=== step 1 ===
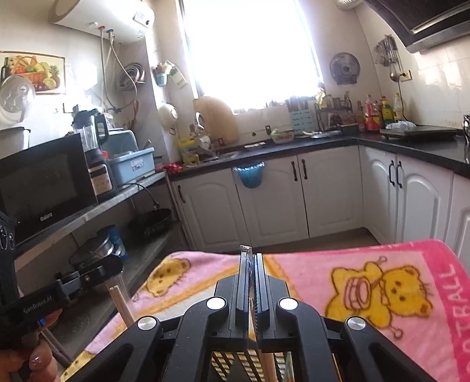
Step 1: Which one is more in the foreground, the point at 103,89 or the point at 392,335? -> point at 392,335
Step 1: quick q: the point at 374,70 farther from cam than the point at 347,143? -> yes
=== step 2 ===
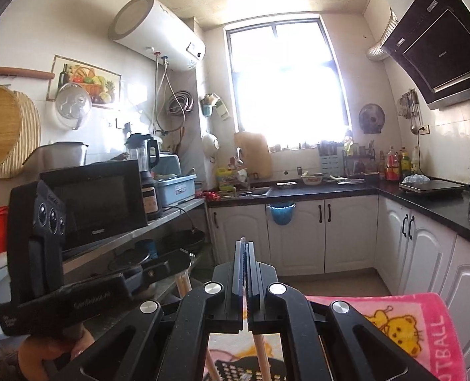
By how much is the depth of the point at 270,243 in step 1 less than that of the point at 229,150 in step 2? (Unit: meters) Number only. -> 0.48
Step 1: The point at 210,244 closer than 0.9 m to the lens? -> no
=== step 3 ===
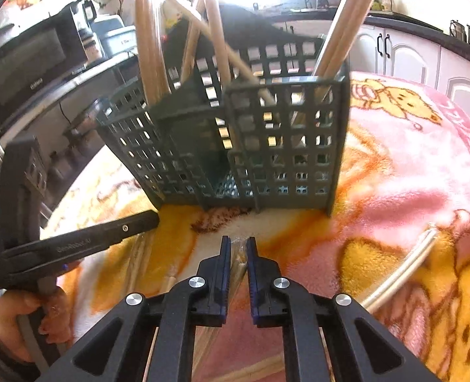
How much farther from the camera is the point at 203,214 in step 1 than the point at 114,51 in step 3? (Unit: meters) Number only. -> 0.75
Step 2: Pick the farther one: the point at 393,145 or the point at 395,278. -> point at 393,145
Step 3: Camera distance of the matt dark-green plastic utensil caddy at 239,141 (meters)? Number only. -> 0.12
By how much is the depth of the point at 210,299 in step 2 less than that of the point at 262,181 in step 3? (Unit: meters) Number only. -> 0.07
